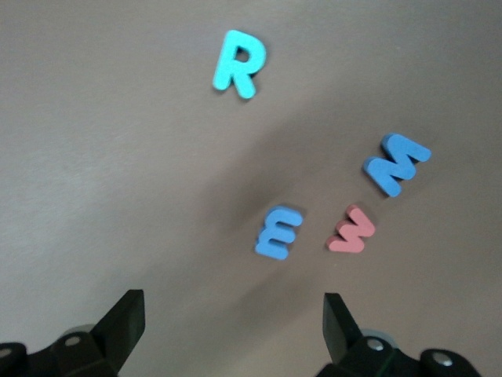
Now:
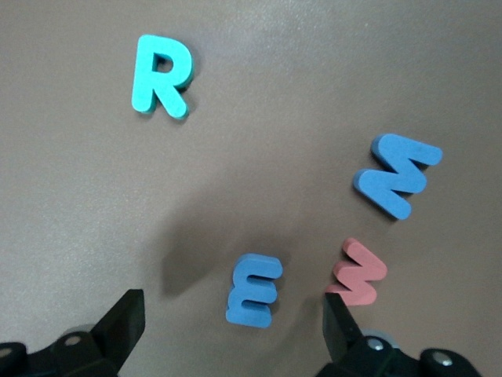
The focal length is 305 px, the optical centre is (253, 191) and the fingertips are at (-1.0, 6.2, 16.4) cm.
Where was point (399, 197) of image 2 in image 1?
[394, 181]
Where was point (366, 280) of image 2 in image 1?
[359, 235]
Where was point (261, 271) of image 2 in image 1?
[287, 219]
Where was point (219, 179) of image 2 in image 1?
[266, 148]
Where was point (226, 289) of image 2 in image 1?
[258, 228]
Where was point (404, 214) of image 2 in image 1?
[395, 193]
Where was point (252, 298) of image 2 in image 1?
[276, 237]
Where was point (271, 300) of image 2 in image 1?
[289, 241]
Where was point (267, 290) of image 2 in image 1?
[288, 234]
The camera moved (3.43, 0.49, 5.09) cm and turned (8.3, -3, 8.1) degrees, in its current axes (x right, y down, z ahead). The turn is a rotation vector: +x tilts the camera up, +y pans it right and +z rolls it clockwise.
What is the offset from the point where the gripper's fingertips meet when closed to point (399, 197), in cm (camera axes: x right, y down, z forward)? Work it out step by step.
Match in image 1: (394, 181)
Lens distortion: small
Corrected for the turn = (394, 181) rotated by (-8.3, 3, -8.1) degrees = (414, 204)
Shift in x = 414 - 399 = 15 px
Pixels from centre = 414 - 253 = 161 px
Depth = (focal length × move right - pixels from centre × move ahead) / shift = (305 × 3.43 - 161 × 5.09) / 15 = (1046.15 - 819.49) / 15 = 226.66 / 15 = 15.1 cm
Right of the camera = (x - centre x) × depth / focal length = (399 - 253) × 15.1 / 305 = 7.2 cm
Down from the camera = (y - centre y) × depth / focal length = (197 - 191) × 15.1 / 305 = 0.3 cm
Offset = (right, down, depth) - fingertips = (7.2, 0.3, 15.1) - (-1.0, 6.2, 16.4) = (8.2, -5.9, -1.3) cm
Between the fingers? no
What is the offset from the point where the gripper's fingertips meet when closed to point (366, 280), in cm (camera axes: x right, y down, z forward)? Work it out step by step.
Match in image 1: (359, 235)
Lens distortion: small
Corrected for the turn = (359, 235) rotated by (-8.3, 3, -8.1) degrees = (389, 265)
Shift in x = 389 - 366 = 23 px
Pixels from centre = 389 - 253 = 136 px
Depth = (focal length × move right - pixels from centre × move ahead) / shift = (305 × 3.43 - 136 × 5.09) / 23 = (1046.15 - 692.24) / 23 = 353.91 / 23 = 15.4 cm
Right of the camera = (x - centre x) × depth / focal length = (366 - 253) × 15.4 / 305 = 5.7 cm
Down from the camera = (y - centre y) × depth / focal length = (280 - 191) × 15.4 / 305 = 4.5 cm
Offset = (right, down, depth) - fingertips = (5.7, 4.5, 15.4) - (-1.0, 6.2, 16.4) = (6.7, -1.7, -1.0) cm
Between the fingers? no
